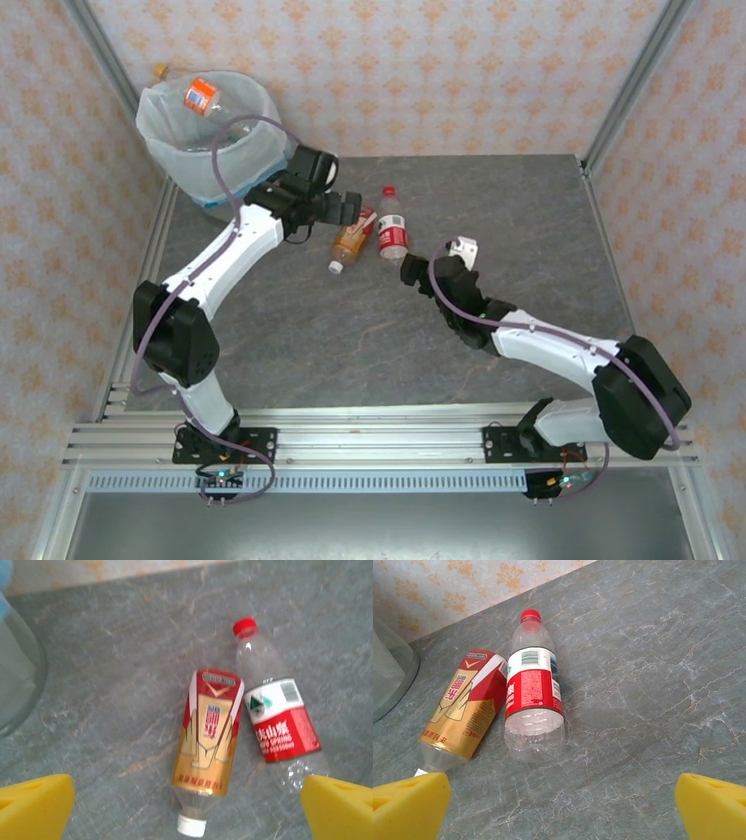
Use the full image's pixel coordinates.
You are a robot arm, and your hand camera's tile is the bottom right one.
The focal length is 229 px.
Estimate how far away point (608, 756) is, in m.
0.233
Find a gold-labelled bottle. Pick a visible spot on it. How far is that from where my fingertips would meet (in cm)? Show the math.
Where the fingertips would meet: at (562, 783), depth ~ 9.3 cm
Gold-labelled bottle: at (463, 715), depth ~ 27.0 cm
Forward = object depth - fingertip depth = 27.0 - 9.3 = 17.7 cm
Right of the fingertips ~ -11.7 cm
Down from the fingertips ~ -1.5 cm
Distance = sqrt(forward**2 + right**2 + down**2) = sqrt(17.7**2 + (-11.7)**2 + (-1.5)**2) = 21.3 cm
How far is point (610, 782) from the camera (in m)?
0.219
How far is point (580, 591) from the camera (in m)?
0.404
